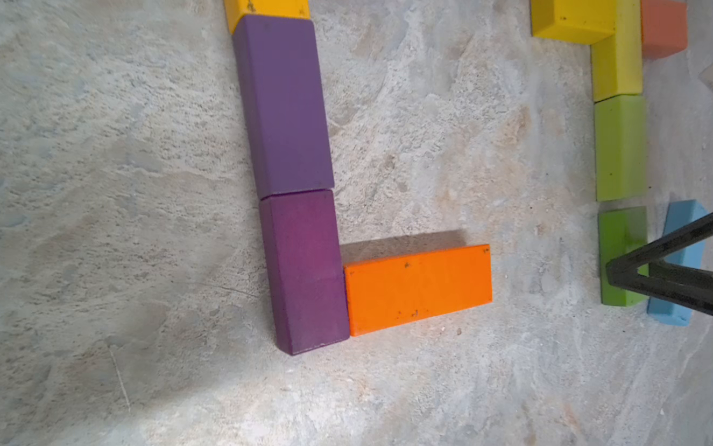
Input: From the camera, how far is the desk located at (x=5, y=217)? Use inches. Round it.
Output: 4 in
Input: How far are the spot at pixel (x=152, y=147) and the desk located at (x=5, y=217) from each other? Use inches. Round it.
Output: 2 in
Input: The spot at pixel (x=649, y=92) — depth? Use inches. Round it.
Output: 13 in
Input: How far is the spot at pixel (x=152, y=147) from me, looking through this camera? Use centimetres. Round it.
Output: 12 cm
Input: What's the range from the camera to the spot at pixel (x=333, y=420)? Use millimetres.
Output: 155 mm
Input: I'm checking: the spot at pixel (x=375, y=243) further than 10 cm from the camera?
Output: yes
